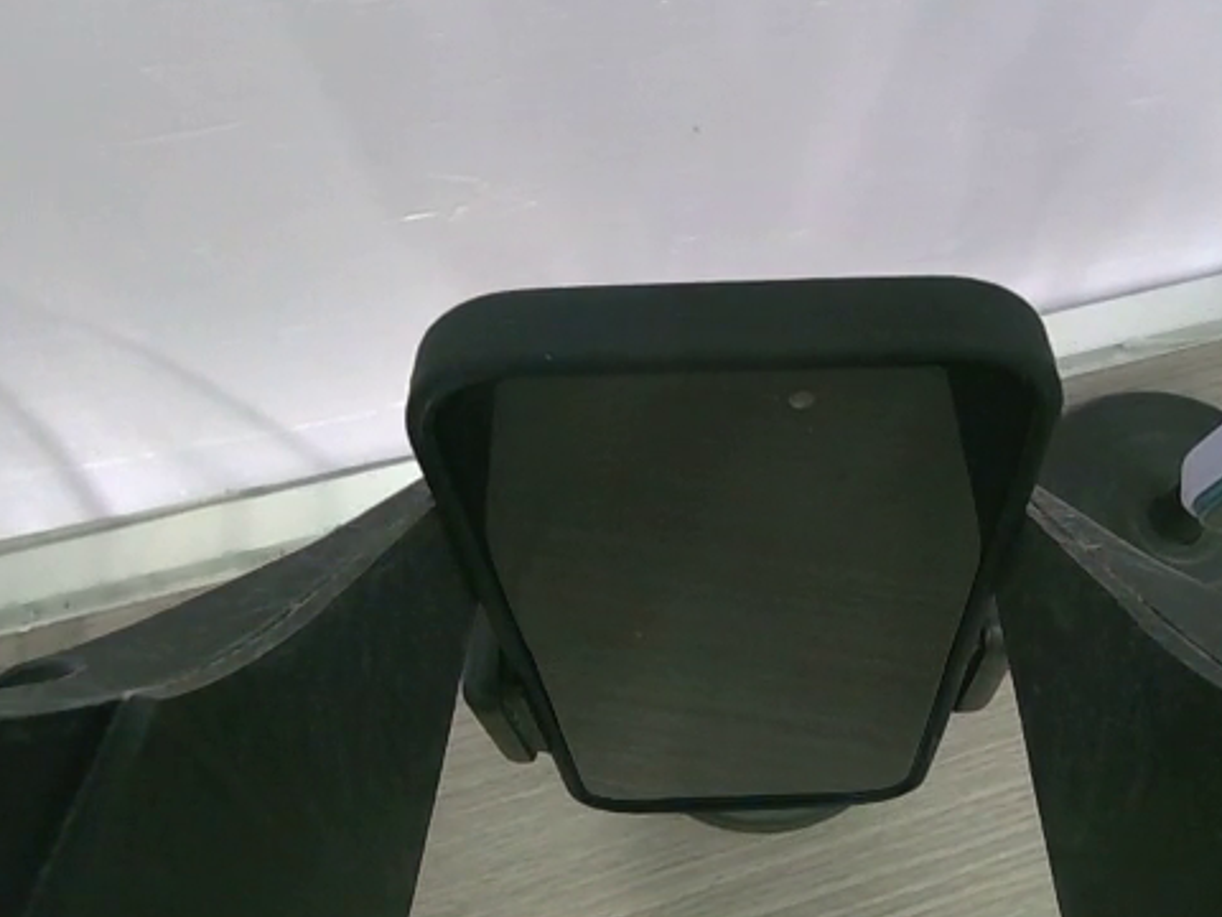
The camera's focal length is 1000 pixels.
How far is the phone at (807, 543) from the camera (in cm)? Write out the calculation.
True size ~ 7.3 cm
Edge pixels: (458, 554), (1010, 538)
Apparent size = sqrt((1010 - 458)**2 + (554 - 538)**2) = 552 px
Distance from the camera = focal length * true size / apparent size = 1000 * 7.3 / 552 = 13.2 cm
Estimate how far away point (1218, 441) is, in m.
0.223
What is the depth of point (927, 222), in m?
0.354
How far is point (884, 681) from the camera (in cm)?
16.8
